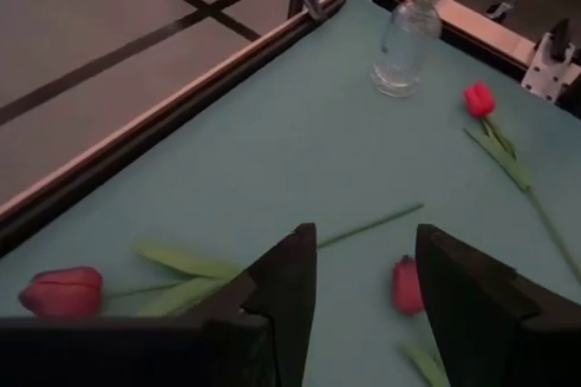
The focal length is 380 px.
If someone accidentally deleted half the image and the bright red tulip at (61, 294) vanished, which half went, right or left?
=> left
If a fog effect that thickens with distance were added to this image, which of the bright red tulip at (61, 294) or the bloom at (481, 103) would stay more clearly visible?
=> the bright red tulip
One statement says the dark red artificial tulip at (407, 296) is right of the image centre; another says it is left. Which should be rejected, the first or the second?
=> the second
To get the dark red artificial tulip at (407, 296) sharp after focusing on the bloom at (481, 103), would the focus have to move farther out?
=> no
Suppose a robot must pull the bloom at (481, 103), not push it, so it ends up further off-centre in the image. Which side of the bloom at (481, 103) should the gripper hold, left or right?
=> right
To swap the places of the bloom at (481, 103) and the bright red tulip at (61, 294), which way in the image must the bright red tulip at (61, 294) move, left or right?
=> right
